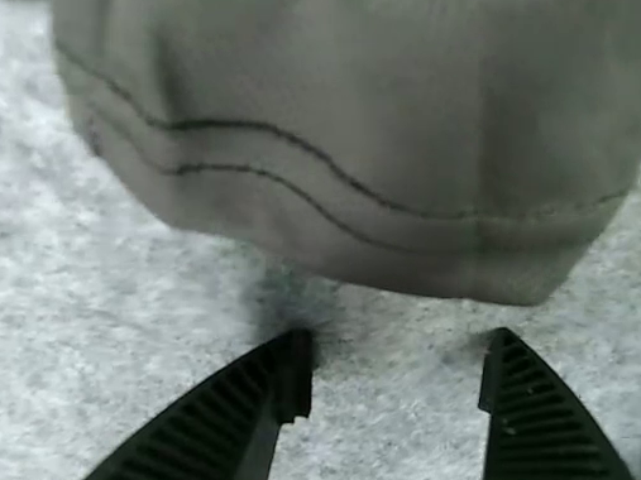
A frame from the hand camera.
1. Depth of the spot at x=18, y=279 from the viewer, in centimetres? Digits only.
9.9
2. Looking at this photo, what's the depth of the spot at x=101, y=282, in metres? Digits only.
0.101
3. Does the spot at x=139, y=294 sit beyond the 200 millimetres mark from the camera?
No
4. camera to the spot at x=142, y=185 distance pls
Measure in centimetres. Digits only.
7.9
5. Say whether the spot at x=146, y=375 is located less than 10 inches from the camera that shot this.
Yes
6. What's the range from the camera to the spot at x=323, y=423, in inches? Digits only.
5.1
